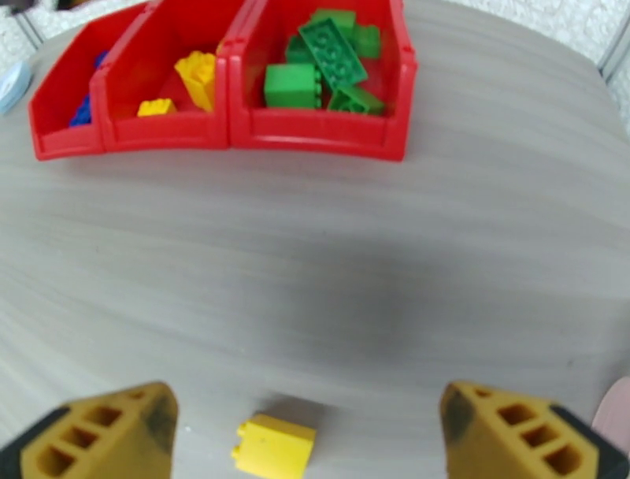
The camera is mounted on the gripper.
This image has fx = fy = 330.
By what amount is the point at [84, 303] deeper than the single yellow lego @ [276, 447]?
My estimate is 0.065 meters.
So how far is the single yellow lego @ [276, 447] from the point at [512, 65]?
Roughly 0.421 meters.
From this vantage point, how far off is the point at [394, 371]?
That's 0.191 meters.
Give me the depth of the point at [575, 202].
The point at [575, 202] sits about 0.221 meters away.
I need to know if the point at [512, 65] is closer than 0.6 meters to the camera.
yes
